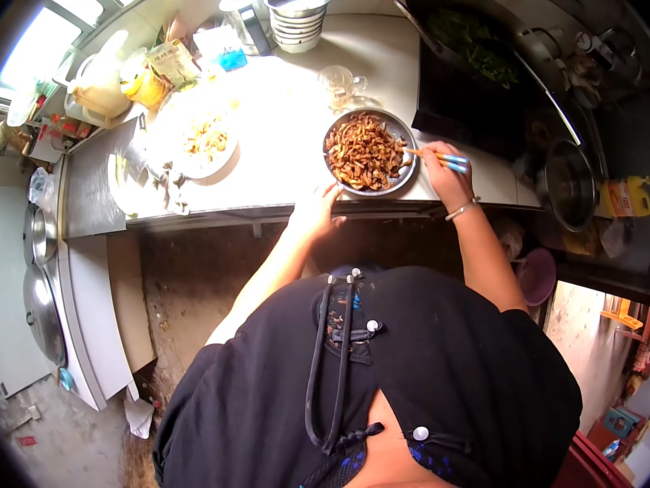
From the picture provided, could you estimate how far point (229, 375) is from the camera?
189 mm

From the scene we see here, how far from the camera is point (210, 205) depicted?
0.577 metres

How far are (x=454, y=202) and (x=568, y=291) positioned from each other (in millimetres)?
1951

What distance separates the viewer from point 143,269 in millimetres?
1406

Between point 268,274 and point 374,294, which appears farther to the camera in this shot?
point 268,274

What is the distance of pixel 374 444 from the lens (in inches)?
4.95

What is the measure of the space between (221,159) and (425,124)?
482mm

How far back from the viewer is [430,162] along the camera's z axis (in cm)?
35.5

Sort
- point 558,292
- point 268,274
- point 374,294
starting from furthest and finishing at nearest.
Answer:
1. point 558,292
2. point 268,274
3. point 374,294

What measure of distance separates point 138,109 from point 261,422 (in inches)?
38.53

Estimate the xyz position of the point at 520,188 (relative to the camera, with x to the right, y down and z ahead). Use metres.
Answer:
(0.521, -0.156, 0.510)

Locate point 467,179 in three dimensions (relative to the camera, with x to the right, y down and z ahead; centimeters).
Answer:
(21.6, -10.1, 33.0)

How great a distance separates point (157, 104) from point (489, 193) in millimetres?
979

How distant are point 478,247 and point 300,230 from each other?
11.43 inches

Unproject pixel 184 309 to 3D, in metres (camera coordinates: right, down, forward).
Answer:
(-0.934, 0.422, 1.423)

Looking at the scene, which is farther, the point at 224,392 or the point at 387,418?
the point at 224,392

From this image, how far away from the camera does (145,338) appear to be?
1280 mm

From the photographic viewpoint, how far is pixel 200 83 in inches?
21.87

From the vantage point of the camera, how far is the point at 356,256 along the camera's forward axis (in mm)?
1359

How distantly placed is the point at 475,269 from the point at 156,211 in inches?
29.80

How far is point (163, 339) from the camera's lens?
1.436 metres

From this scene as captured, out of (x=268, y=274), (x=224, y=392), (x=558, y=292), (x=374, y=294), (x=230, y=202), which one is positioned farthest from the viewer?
(x=558, y=292)

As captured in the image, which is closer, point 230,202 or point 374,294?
point 374,294
